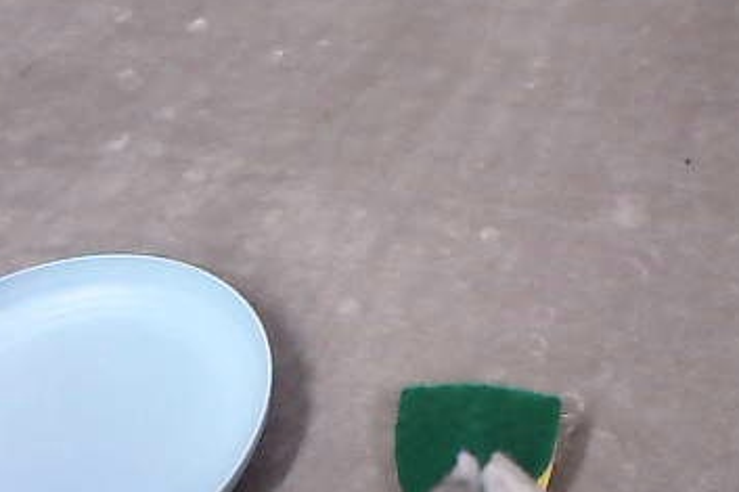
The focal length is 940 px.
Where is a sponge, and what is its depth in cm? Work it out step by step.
Pixel: (467, 436)
Endpoints: (394, 449), (557, 449)
Span in pixels = 557 - 394 = 163 px
Actual span ≈ 6.4 cm
Depth = focal length * actual span / span in pixels = 940 * 6.4 / 163 = 36.9 cm
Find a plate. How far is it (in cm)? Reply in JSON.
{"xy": [30, 436], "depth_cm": 42.1}
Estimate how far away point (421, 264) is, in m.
0.488
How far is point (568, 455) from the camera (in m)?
0.399
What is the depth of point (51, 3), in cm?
72.4
